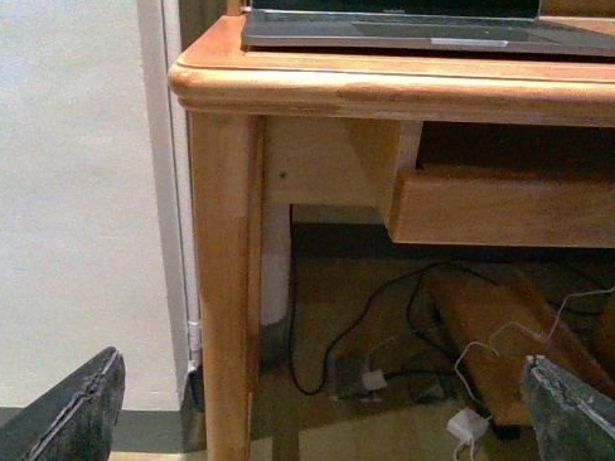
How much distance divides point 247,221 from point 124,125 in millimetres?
329

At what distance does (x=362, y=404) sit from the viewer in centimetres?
100.6

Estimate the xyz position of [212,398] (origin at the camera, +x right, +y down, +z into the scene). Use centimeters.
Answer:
(-8.4, 14.8, 43.0)

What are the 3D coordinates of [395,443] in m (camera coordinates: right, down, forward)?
(0.165, 0.401, 0.928)

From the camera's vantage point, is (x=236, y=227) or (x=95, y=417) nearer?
(x=95, y=417)

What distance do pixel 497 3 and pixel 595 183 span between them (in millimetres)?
314

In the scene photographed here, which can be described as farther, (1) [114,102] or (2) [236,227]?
(1) [114,102]

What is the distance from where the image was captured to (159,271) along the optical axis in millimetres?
706

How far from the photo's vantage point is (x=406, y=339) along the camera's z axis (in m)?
1.205

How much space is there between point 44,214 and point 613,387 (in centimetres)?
98.7

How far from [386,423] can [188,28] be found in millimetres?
774

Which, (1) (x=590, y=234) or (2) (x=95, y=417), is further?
(1) (x=590, y=234)

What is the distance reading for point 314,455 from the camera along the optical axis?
0.893 metres

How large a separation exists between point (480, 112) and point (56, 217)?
556 millimetres

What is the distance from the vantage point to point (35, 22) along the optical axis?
1.777ft

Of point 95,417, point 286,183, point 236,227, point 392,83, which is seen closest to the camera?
point 95,417

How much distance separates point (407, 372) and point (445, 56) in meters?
0.881

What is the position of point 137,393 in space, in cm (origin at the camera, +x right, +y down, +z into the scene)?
(-28.6, 27.5, 81.6)

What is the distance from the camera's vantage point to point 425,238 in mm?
330

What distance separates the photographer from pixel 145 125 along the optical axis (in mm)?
608

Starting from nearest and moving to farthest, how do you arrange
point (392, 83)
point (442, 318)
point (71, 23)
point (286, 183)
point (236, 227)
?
1. point (392, 83)
2. point (236, 227)
3. point (71, 23)
4. point (286, 183)
5. point (442, 318)

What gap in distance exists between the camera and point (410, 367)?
1115 millimetres

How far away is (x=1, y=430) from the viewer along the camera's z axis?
70 mm
